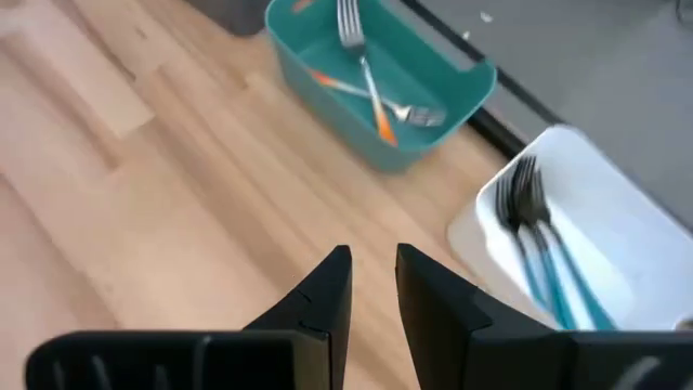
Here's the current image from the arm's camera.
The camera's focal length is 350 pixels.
What distance is the grey bin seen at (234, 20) from the robot's fingertips?
Answer: roughly 39.5 cm
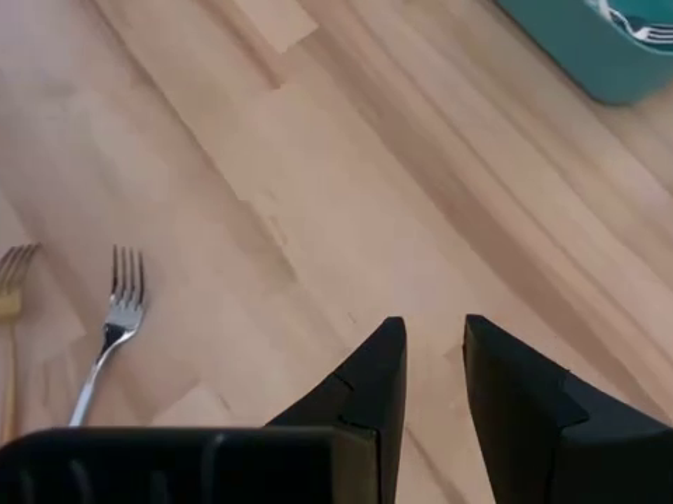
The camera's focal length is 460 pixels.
What distance is the silver fork seen at (126, 293) from the robot's fingertips?
Answer: roughly 29.0 cm
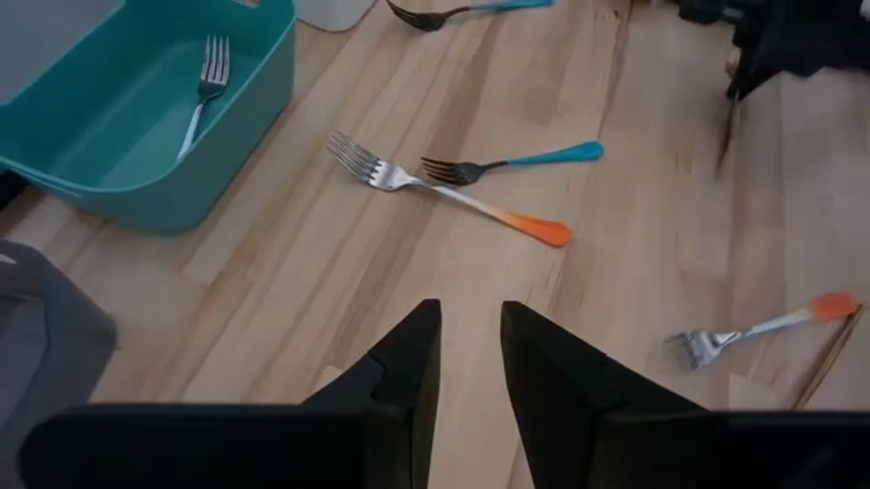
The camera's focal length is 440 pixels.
What distance is the blue-handled fork seen at (457, 174) from the robot's fingertips?
Answer: roughly 26.8 cm
